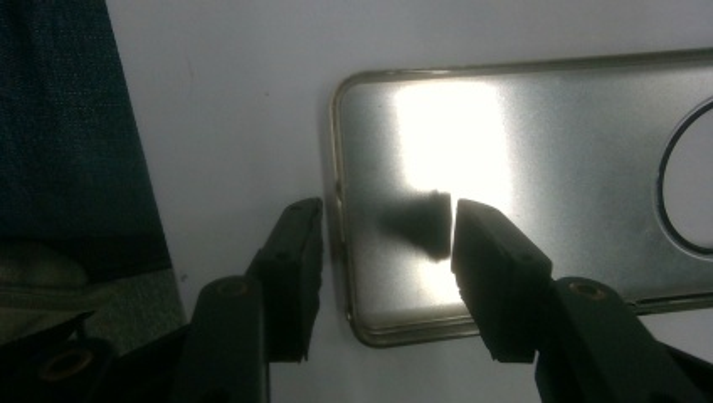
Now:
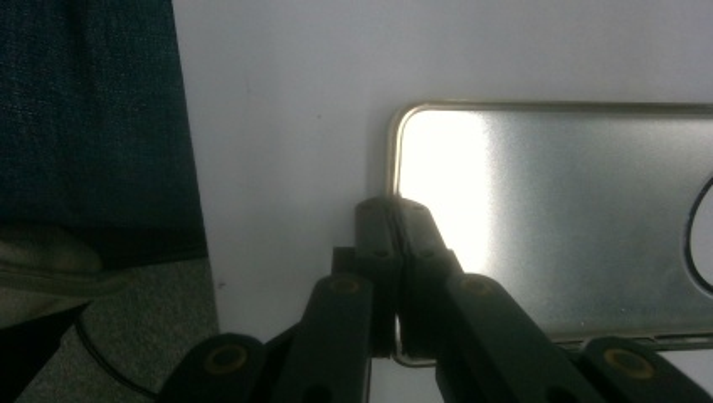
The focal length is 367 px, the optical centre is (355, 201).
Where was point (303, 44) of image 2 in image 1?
[241, 23]
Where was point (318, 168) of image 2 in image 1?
[269, 150]
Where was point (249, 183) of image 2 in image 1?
[200, 171]
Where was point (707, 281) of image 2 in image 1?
[685, 237]
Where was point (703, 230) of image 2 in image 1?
[675, 187]
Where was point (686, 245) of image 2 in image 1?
[660, 204]
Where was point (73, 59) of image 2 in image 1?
[20, 62]
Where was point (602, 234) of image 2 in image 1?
[571, 198]
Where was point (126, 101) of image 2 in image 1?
[82, 102]
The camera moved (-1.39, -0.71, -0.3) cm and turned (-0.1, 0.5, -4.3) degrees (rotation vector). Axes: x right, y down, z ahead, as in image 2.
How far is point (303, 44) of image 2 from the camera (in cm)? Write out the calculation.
In image 1: (241, 23)
Lens distortion: small
With the camera's turn undone = (241, 23) rotated by (0.1, -0.5, 4.3) degrees = (251, 14)
Disparity in x = 251 - 303 = -52 px
Pixels from centre = 251 - 355 = -104 px
Depth = (focal length * move right - pixels from centre * move ahead) / disparity = (367 * (-1.39) - (-104) * (-0.3)) / (-52) = (-510.13 - 31.2) / (-52) = -541.33 / (-52) = 10.4 cm
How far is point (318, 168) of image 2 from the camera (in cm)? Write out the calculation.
In image 1: (269, 150)
Lens distortion: small
With the camera's turn undone = (269, 150) rotated by (0.1, -0.5, 4.3) degrees = (270, 143)
Disparity in x = 270 - 318 = -48 px
Pixels from centre = 270 - 355 = -85 px
Depth = (focal length * move right - pixels from centre * move ahead) / disparity = (367 * (-1.39) - (-85) * (-0.3)) / (-48) = (-510.13 - 25.5) / (-48) = -535.63 / (-48) = 11.2 cm
